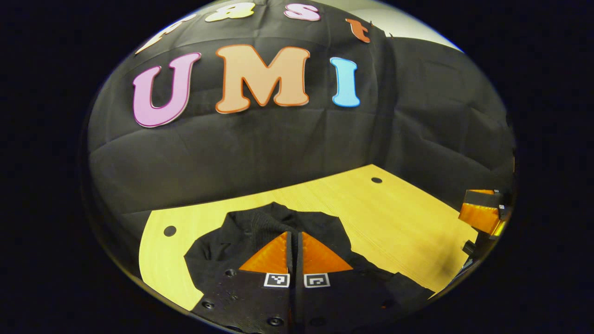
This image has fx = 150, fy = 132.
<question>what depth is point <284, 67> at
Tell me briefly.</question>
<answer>From the lens, point <284, 67> is about 381 millimeters away.</answer>
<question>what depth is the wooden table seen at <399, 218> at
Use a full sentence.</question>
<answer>From the lens, the wooden table seen at <399, 218> is about 343 millimeters away.</answer>
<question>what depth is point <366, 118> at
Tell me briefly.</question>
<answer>From the lens, point <366, 118> is about 602 millimeters away.</answer>
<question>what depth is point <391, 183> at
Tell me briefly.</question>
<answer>From the lens, point <391, 183> is about 538 millimeters away.</answer>
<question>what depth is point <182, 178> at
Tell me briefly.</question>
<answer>From the lens, point <182, 178> is about 407 millimeters away.</answer>
